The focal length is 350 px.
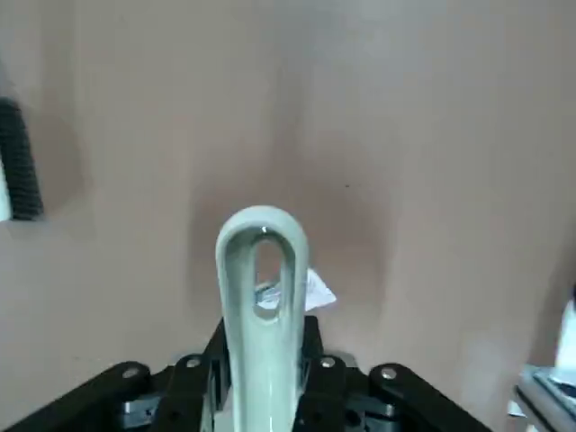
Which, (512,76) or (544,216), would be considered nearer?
(512,76)

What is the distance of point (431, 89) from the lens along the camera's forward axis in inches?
15.48

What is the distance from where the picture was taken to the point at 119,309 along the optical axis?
472 mm

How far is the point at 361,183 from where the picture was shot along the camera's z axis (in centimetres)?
42.0

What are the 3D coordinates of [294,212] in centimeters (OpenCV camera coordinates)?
(0.6, -1.0, 43.2)

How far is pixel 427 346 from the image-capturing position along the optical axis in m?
0.459

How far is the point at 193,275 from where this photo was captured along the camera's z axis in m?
0.455

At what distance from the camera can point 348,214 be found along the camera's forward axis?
42.8cm

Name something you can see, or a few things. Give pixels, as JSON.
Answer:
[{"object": "looped handle", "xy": [261, 288]}]

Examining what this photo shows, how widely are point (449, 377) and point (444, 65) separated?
39.6cm

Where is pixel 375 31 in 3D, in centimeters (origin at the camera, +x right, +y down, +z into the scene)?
(9.6, -21.1, 38.5)

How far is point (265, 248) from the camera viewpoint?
1.442 feet

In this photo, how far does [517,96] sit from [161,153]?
418mm

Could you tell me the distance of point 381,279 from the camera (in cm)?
44.3

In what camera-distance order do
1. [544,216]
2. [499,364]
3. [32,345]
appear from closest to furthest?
[544,216], [499,364], [32,345]

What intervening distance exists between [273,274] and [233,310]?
0.992 ft

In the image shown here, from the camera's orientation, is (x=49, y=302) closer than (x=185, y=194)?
No

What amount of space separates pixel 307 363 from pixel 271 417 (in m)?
0.063
